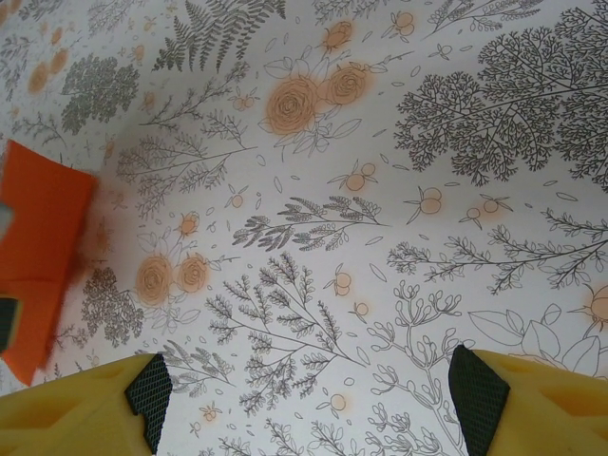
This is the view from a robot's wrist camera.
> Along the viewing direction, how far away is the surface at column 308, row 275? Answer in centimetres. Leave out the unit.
23.4
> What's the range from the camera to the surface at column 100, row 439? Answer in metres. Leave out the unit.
0.064
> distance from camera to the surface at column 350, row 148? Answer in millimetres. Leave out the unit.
235
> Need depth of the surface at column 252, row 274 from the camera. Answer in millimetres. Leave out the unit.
253
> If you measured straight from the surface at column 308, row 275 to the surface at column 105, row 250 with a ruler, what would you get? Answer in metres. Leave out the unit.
0.203
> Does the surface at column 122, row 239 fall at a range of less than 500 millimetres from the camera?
Yes.
